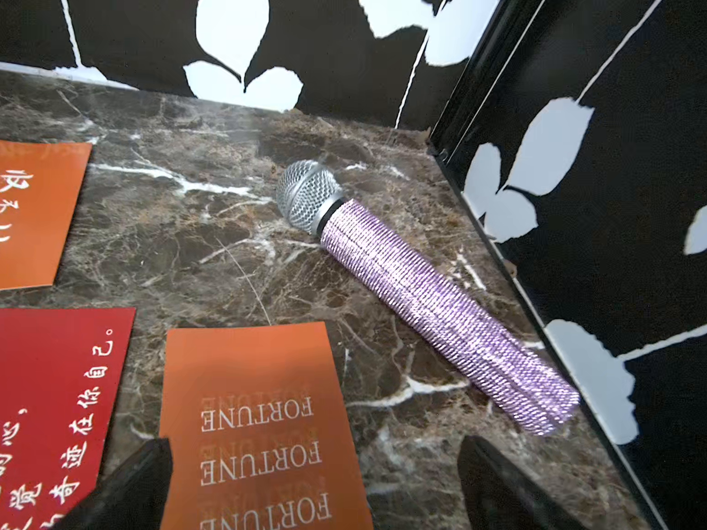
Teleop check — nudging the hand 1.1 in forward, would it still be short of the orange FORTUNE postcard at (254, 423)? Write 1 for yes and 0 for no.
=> 1
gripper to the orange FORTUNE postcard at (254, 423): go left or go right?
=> The orange FORTUNE postcard at (254, 423)? left.
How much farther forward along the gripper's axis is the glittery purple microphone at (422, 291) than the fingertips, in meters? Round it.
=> 0.12 m from the fingertips.
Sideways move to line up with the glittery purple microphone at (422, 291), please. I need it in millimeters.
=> 77 mm to the right, roughly.
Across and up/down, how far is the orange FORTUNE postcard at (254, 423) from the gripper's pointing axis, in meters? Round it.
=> The gripper should go 0.03 m to the left and 0.05 m down.
